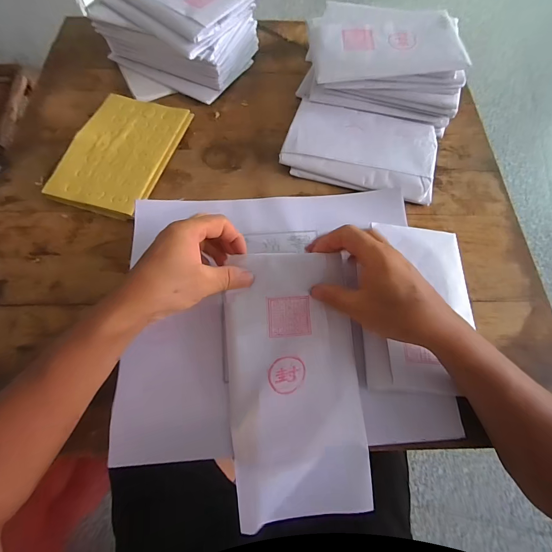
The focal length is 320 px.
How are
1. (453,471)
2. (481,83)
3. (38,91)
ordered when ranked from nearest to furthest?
(38,91)
(453,471)
(481,83)

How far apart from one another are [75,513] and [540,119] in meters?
2.103

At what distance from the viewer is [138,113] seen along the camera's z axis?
47.1 centimetres

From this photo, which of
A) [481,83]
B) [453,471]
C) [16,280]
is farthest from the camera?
[481,83]

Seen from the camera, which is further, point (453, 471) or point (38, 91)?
point (453, 471)

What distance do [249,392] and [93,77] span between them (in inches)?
22.05

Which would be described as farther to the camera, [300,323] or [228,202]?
[228,202]

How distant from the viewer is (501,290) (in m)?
0.392

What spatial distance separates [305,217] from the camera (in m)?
0.412

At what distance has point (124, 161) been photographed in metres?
0.433

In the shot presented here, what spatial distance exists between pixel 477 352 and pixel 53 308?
0.430 m

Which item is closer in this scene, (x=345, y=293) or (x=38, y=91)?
(x=345, y=293)

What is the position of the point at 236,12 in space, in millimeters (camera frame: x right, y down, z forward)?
(-54, -361, 441)

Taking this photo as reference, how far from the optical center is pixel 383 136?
1.461 ft

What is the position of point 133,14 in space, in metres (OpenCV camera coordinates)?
(-0.198, -0.362, 0.446)

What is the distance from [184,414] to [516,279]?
423mm

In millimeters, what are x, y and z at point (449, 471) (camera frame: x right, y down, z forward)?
(480, 541, 891)

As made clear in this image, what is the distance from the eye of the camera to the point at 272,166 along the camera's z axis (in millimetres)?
451

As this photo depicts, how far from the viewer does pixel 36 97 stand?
0.495 m

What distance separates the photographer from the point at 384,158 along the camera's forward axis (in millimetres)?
431

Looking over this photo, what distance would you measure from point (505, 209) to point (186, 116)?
0.468 meters

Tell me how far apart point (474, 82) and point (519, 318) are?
159.9 cm

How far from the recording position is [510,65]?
147.6 cm
